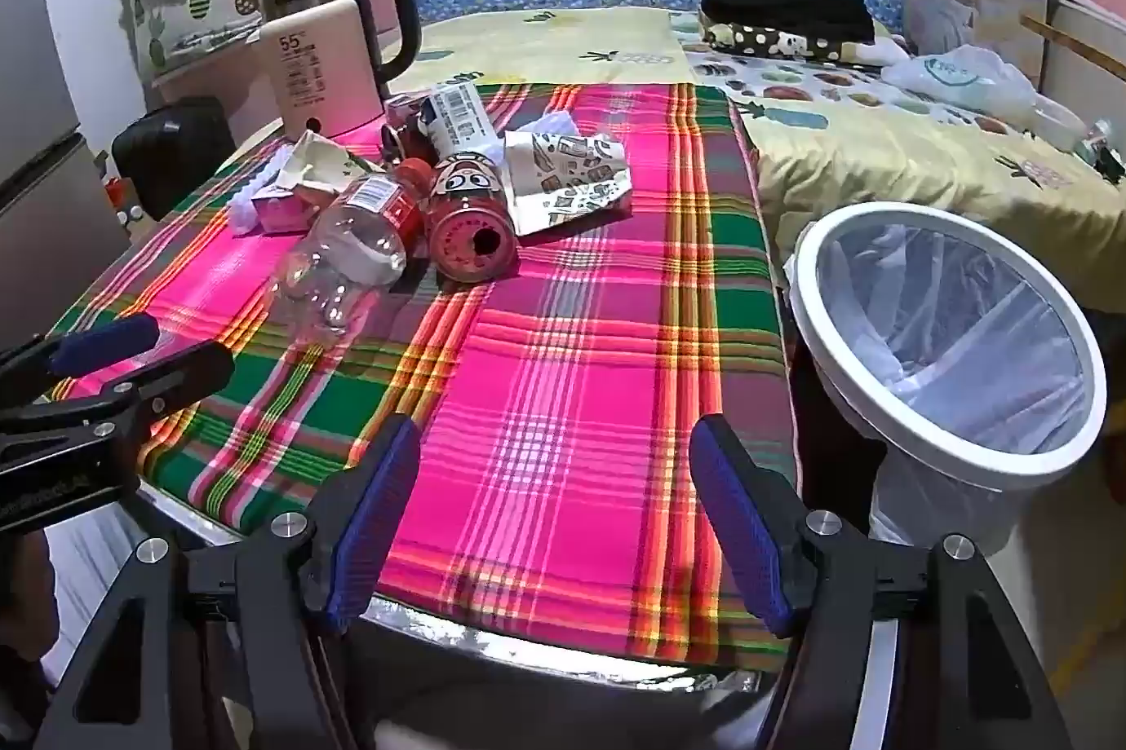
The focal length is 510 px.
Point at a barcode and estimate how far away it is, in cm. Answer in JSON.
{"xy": [373, 193], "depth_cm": 27.1}
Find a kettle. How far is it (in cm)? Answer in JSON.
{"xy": [318, 46], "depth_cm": 46.8}
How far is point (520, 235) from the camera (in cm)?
30.9
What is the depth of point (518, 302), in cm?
27.3
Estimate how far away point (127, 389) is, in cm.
11.1
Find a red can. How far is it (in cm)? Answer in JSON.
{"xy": [472, 238], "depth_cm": 27.5}
